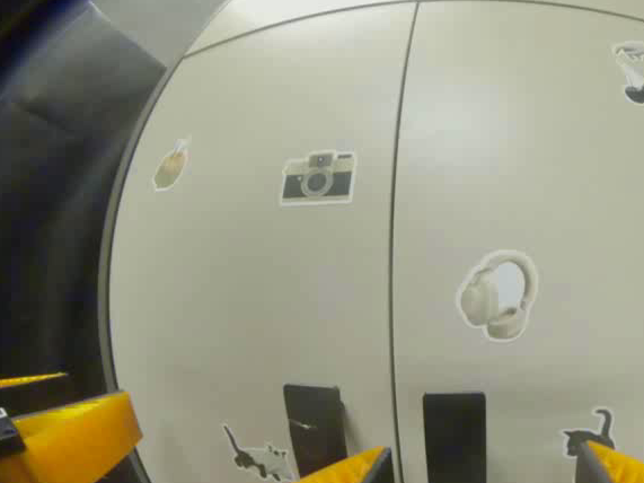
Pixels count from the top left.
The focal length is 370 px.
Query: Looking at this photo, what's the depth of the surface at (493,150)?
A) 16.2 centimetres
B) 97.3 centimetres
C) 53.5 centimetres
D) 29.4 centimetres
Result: A)
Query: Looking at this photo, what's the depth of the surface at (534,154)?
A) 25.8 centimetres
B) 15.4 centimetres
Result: B)
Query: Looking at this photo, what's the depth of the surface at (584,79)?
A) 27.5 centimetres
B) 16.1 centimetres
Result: B)
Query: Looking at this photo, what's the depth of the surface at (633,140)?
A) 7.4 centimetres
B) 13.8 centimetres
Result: B)
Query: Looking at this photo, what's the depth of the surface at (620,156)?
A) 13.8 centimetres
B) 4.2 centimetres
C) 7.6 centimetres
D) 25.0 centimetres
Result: A)
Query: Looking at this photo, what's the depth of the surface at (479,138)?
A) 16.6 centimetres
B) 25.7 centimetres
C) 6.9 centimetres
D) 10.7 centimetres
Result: A)
